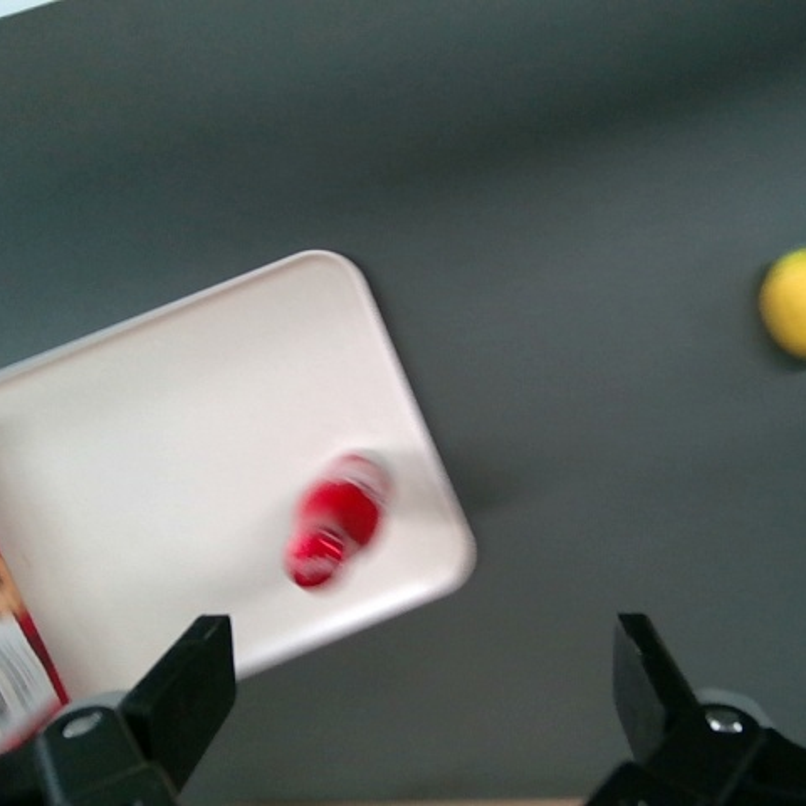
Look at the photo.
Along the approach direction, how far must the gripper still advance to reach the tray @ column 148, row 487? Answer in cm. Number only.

31.5

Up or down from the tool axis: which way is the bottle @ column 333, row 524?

down

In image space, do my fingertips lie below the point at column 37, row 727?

no

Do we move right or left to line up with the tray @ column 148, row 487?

left

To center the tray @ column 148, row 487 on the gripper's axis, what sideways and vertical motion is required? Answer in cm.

left: 22.0, then down: 4.9

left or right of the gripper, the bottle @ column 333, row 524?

left

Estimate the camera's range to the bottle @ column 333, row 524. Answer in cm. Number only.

37.1

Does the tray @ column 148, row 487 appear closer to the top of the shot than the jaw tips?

yes

